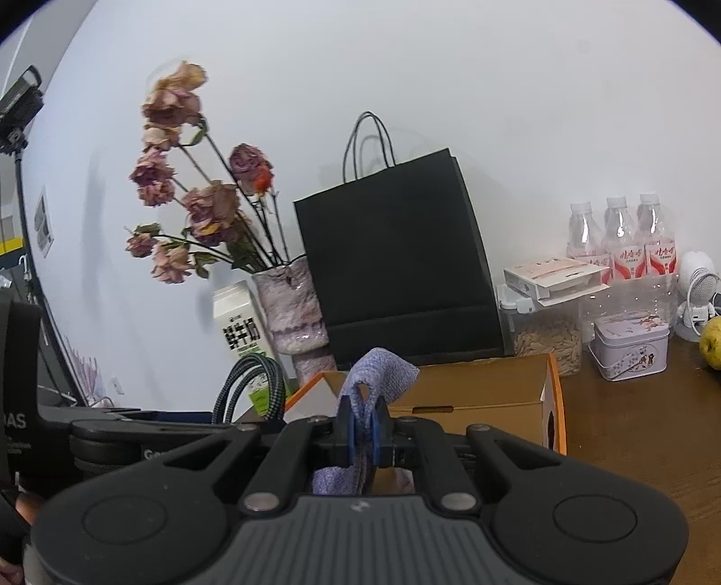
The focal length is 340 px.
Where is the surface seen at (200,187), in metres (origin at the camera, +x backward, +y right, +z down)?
(-0.660, -0.371, -0.314)

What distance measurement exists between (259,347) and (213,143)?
1.518 ft

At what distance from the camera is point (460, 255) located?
0.394 meters

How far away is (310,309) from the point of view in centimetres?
52.6

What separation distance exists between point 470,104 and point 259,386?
0.582 metres

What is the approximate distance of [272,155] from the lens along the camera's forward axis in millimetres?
567

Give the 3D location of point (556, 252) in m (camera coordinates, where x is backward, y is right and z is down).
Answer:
(-0.446, 0.300, -0.111)

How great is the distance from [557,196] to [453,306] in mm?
243

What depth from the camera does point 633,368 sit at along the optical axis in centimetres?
32.4

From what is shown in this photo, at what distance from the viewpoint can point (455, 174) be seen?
1.165 ft

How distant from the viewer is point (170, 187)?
0.485 metres

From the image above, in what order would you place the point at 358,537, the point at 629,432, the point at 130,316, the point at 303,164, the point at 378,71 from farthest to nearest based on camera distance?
the point at 130,316 > the point at 303,164 > the point at 378,71 > the point at 629,432 > the point at 358,537

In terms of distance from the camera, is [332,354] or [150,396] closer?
[332,354]

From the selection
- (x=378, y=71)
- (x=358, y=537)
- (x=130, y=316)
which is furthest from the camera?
(x=130, y=316)

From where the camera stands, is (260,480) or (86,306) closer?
(260,480)

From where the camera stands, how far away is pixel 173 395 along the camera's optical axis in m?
1.030

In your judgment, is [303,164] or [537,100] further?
[303,164]

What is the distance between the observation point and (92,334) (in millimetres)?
1202

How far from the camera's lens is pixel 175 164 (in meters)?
0.663

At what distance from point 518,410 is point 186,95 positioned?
544 mm

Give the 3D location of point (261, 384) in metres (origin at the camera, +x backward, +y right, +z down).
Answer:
(-0.560, -0.176, 0.106)

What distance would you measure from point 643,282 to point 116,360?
1.692 meters

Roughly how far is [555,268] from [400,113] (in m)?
0.336
